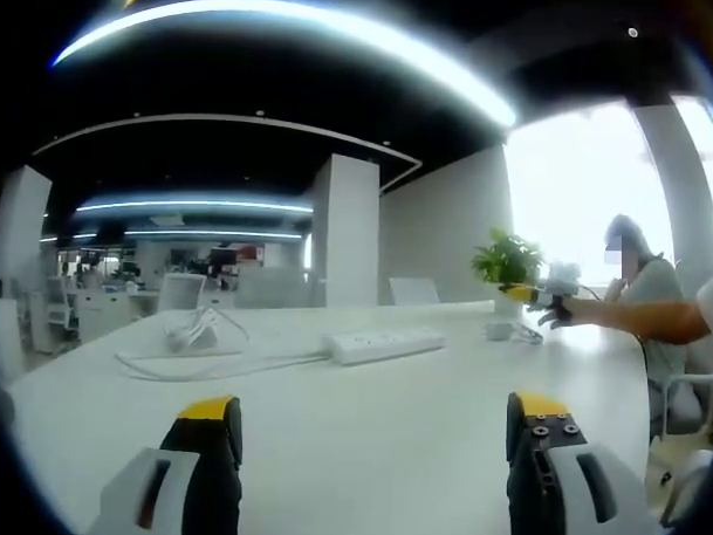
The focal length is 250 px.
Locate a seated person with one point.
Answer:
[650,283]

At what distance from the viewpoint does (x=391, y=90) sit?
6.391ft

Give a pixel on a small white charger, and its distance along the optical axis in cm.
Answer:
(501, 333), 42.8 cm

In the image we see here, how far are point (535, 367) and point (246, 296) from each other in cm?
124.4

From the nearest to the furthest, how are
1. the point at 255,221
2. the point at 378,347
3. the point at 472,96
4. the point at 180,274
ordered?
the point at 378,347, the point at 180,274, the point at 472,96, the point at 255,221

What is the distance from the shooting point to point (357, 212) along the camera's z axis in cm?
324.9

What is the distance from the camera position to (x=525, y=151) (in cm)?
189.3

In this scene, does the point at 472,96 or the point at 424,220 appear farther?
the point at 424,220

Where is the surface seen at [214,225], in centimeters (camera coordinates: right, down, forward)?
(-284.7, -88.8, 436.6)

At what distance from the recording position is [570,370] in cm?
22.0

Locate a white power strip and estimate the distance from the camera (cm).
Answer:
(385,344), 35.4 cm

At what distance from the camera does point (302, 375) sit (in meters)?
0.28

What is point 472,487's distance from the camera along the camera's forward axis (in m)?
0.09

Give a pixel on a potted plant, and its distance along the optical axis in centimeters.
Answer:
(505, 262), 87.5 centimeters

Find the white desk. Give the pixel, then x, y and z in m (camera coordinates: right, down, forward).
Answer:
[369,459], at (0.007, 0.124, 0.125)

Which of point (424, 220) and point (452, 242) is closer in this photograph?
point (452, 242)

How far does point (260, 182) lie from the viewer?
382.6 cm

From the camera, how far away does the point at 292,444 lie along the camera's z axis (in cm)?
13.9

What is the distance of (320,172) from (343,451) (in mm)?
3716

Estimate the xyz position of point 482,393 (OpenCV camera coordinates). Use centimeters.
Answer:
(13.2, 13.1, 21.1)

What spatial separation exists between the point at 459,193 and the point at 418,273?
1263mm

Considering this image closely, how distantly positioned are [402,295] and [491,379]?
1.37 meters
